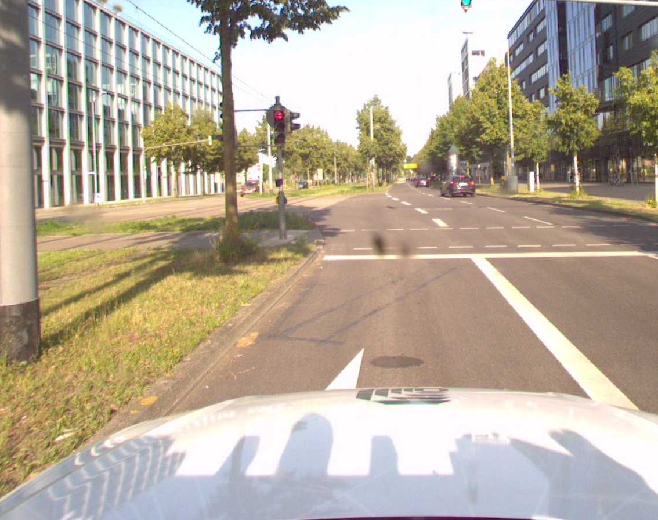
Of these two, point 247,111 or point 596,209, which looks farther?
point 596,209

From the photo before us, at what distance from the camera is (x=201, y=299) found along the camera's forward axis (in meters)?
6.72

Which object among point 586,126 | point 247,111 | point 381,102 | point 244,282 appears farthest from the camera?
point 381,102

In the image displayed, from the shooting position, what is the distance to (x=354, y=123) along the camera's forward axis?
195 feet

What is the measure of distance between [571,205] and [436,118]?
5303 cm

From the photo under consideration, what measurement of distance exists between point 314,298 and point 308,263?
2.39 meters

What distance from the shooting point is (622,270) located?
8370mm

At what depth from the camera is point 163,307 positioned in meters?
6.60

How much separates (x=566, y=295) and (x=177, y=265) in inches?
246

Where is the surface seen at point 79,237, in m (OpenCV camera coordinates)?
(-6.91, -0.72, 16.90)

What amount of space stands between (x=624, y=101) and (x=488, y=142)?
79.1ft

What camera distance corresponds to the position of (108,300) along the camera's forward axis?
23.4 ft

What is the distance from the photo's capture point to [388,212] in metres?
22.8

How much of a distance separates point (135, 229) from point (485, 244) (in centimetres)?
1093

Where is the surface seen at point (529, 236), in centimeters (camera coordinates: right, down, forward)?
(485, -54, 1309)

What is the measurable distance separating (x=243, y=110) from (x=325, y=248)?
163 inches

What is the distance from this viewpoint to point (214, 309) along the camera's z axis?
248 inches

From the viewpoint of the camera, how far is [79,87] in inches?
2695

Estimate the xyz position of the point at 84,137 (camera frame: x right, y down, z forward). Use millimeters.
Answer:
(-28519, -14509, 69158)

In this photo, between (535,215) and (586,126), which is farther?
(586,126)

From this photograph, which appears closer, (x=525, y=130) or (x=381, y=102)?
(x=525, y=130)

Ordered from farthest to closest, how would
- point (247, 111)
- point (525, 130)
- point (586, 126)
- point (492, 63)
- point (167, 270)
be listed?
point (492, 63)
point (525, 130)
point (586, 126)
point (247, 111)
point (167, 270)

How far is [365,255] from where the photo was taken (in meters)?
10.9
